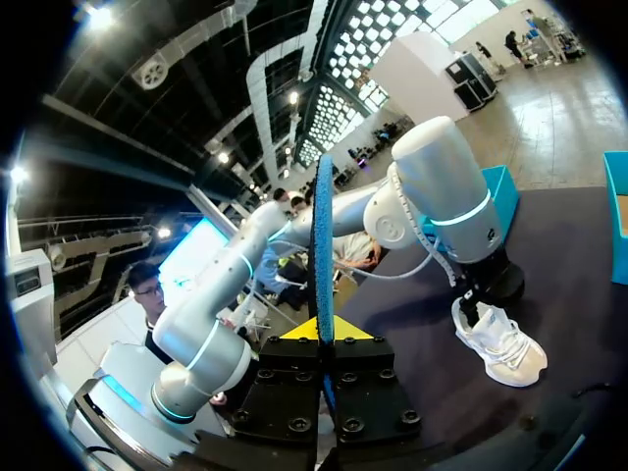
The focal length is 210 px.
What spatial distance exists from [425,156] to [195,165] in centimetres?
716.8

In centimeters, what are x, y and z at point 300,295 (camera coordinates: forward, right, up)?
(335.8, -45.8, -91.4)

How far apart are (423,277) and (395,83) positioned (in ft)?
19.278

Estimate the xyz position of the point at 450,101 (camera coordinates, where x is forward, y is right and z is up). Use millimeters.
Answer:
(3757, 3200, 3645)

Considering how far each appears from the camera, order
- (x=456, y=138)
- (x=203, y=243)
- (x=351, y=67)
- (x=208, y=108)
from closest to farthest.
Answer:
(x=456, y=138)
(x=203, y=243)
(x=208, y=108)
(x=351, y=67)

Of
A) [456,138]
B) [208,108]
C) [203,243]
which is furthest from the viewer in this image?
[208,108]

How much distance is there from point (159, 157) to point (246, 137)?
3.133m

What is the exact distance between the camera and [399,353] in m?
0.527

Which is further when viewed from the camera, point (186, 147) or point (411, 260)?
point (186, 147)

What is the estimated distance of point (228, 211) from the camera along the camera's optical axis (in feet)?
23.584

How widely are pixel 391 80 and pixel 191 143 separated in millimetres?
5900

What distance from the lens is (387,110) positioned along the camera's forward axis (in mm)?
5799

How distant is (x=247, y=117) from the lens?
17.539ft

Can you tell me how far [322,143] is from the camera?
7.350 meters

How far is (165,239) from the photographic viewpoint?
18.482 feet

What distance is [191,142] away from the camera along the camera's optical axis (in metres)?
4.533

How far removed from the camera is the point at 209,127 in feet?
15.041

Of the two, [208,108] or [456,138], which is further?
[208,108]

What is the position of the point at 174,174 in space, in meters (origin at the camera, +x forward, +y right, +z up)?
(4.753, -4.676, 2.037)

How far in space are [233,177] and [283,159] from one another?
6.664ft

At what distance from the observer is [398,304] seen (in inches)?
27.47

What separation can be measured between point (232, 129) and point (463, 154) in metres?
6.897

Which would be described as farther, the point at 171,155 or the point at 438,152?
the point at 171,155
